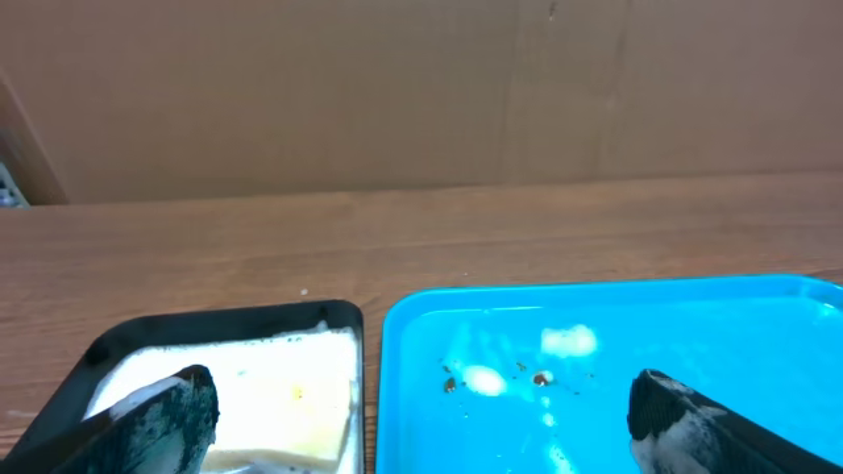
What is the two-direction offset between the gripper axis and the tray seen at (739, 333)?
10.1 in right, then 5.8 in down
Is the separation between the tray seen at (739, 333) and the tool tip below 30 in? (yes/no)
yes
